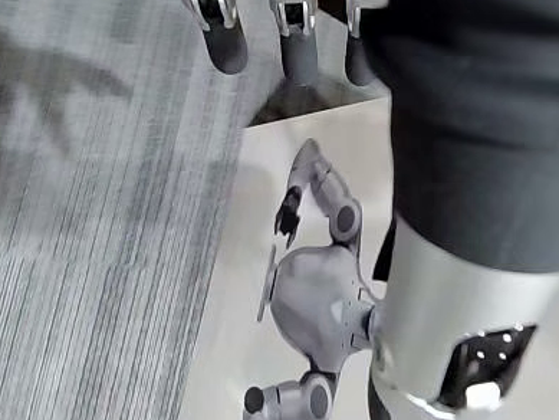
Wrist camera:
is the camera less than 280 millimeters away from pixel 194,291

No.

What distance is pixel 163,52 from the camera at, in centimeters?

64.4 centimeters.

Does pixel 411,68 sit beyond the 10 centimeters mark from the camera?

No.

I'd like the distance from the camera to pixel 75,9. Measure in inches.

23.6 inches.

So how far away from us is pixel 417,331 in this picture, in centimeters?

8.5 centimeters.

